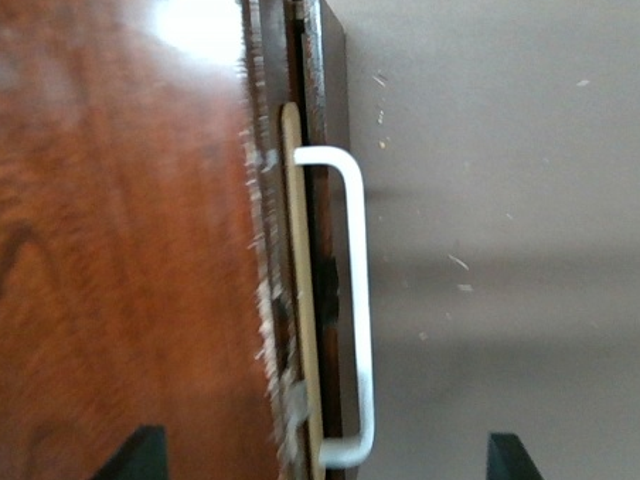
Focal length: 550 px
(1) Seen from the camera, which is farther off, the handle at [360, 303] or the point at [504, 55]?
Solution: The point at [504, 55]
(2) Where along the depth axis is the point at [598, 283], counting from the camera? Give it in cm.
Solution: 40.1 centimeters
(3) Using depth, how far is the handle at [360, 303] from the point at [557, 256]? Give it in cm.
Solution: 20.3 centimeters
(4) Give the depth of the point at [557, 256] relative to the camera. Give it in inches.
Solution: 15.8 inches
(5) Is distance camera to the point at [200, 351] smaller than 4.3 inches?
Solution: No
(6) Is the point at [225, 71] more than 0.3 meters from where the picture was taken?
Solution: No
